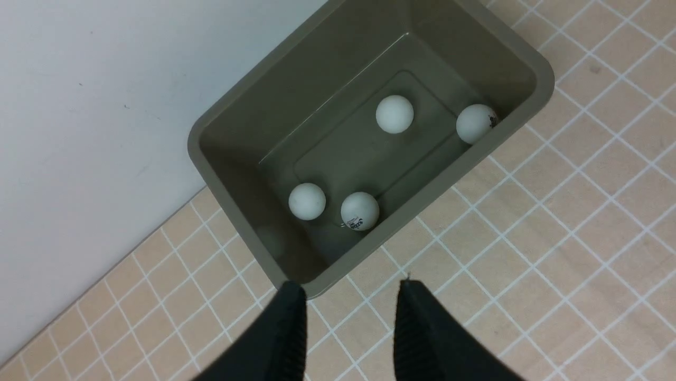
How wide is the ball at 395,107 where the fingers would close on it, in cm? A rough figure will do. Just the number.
4
